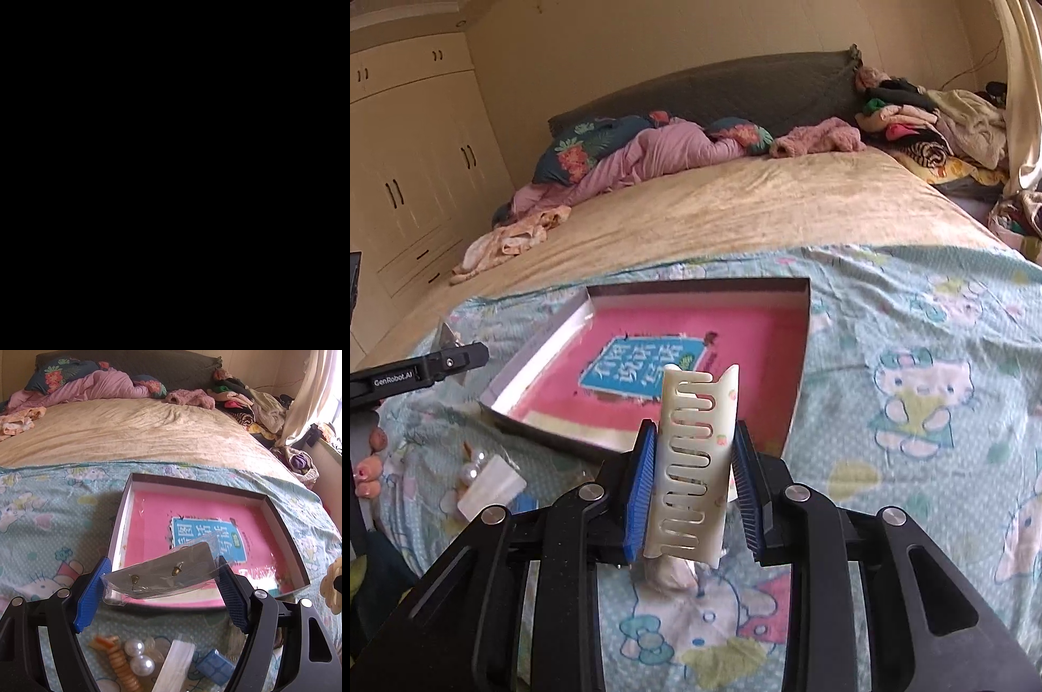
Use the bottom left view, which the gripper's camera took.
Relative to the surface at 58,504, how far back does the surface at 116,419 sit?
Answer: That's about 15 inches.
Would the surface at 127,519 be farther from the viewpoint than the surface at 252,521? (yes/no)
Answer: no
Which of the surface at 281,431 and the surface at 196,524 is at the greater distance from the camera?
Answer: It's the surface at 281,431.
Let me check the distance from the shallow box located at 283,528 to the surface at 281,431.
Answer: Roughly 64 inches in a straight line.
